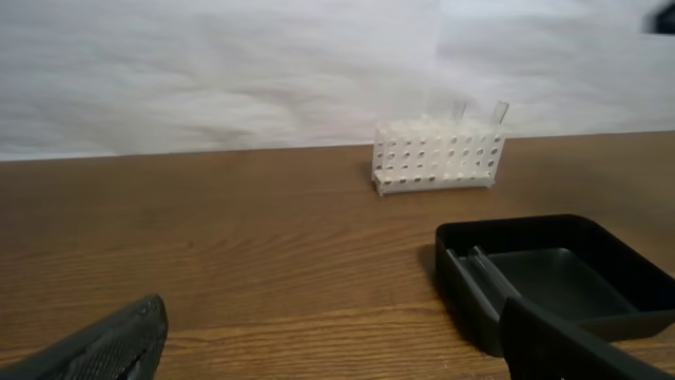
end effector lateral offset to the tray located at (x=463, y=280): Right: 111 millimetres.
the tray located at (x=463, y=280) offset from fingertips along pointing direction: 165 millimetres.
